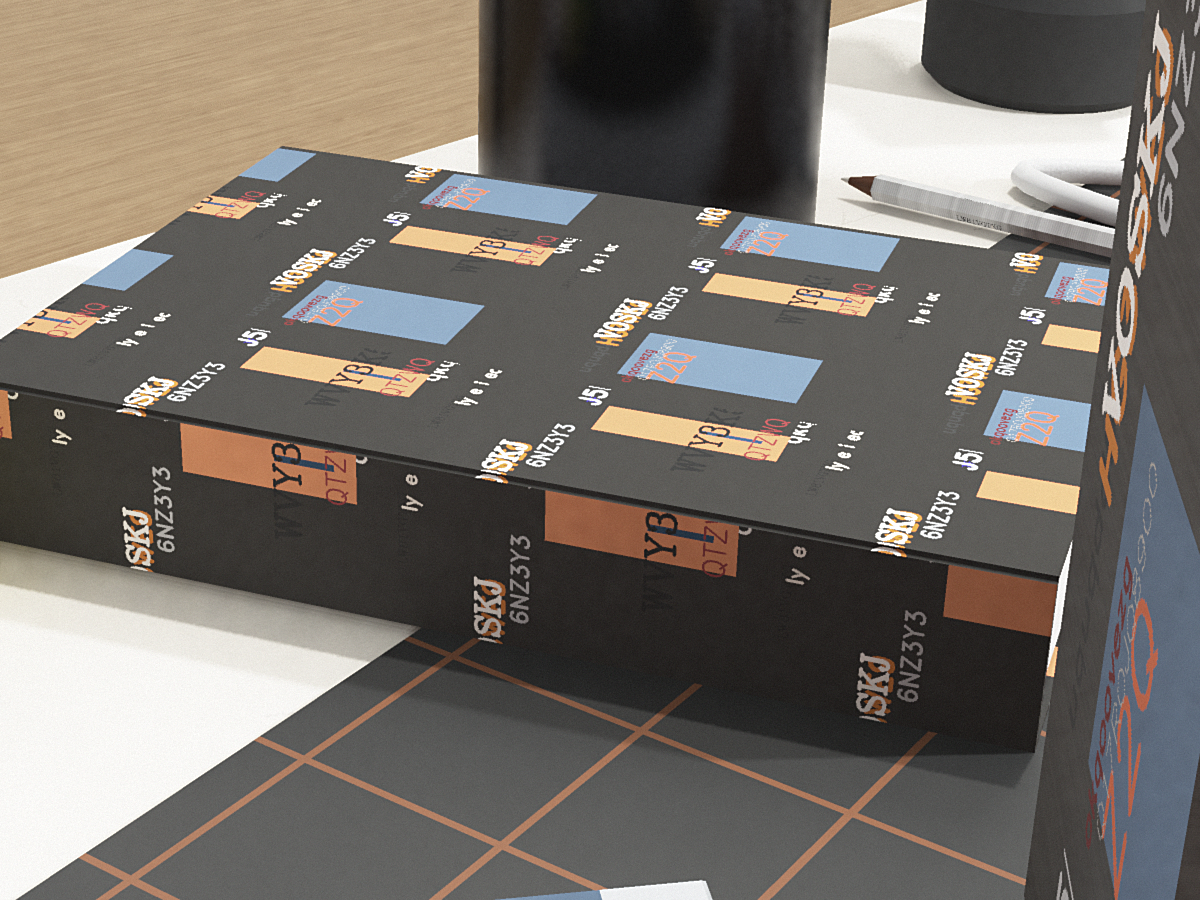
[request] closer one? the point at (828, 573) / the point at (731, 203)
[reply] point at (828, 573)
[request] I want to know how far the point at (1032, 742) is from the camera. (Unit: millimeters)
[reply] 376
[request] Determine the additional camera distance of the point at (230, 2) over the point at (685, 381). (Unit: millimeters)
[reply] 3521
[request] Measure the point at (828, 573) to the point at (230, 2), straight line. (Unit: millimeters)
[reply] 3716
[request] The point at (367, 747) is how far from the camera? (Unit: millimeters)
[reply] 373
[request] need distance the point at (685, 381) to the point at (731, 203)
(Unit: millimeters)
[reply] 134
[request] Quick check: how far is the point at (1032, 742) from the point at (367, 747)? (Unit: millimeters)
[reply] 108
